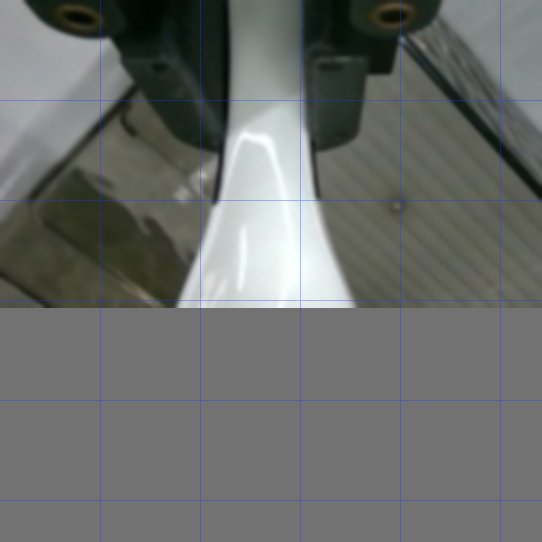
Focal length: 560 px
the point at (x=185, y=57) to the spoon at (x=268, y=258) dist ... 3.2 centimeters
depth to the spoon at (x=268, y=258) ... 8.4 centimeters
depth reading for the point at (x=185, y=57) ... 7.4 centimeters
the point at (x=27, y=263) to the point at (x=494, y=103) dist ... 21.0 centimeters
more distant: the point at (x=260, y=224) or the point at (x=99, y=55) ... the point at (x=99, y=55)
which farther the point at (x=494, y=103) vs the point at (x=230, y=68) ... the point at (x=494, y=103)
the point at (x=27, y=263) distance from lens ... 25.6 centimeters
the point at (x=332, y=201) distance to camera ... 28.4 centimeters
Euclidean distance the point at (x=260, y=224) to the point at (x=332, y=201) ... 20.2 centimeters
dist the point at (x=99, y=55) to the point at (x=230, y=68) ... 19.7 centimeters
